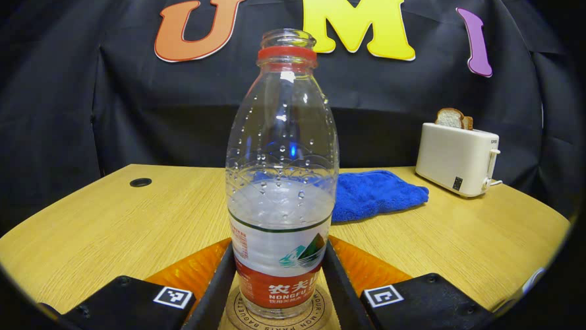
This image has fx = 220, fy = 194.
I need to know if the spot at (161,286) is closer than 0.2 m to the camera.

Yes

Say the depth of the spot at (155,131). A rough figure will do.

I'd say 0.51 m.

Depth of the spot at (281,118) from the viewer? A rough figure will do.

Estimated at 0.09 m.

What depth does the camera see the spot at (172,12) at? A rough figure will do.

I'd estimate 0.41 m.

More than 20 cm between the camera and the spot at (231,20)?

Yes

